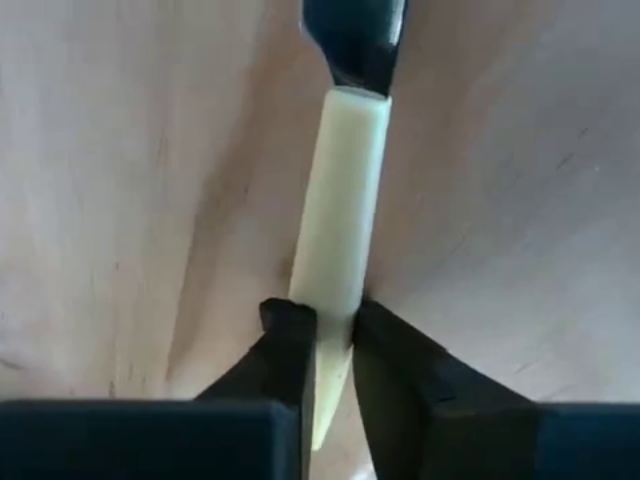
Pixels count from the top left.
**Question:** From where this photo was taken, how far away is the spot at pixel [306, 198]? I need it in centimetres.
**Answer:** roughly 8.6 cm

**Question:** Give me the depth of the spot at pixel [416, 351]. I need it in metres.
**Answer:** roughly 0.075 m

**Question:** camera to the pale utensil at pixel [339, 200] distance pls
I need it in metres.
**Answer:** roughly 0.083 m

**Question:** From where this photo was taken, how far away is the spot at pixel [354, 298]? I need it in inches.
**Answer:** roughly 3.8 in

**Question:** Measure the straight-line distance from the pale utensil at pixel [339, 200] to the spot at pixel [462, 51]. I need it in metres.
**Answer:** roughly 0.032 m

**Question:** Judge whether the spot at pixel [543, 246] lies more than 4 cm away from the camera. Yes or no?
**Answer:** yes

